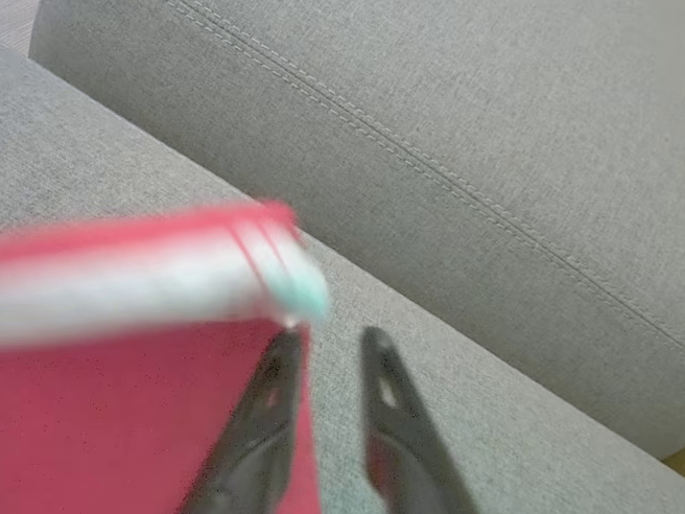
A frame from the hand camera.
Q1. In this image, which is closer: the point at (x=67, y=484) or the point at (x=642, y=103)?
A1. point at (x=67, y=484)

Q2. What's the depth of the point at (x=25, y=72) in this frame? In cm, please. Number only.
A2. 20.3

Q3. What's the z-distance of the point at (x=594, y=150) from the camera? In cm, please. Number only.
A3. 35.0

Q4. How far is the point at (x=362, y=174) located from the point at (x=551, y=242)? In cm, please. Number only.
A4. 12.4

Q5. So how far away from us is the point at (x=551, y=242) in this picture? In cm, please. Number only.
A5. 32.6

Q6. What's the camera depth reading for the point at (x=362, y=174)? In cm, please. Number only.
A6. 33.0

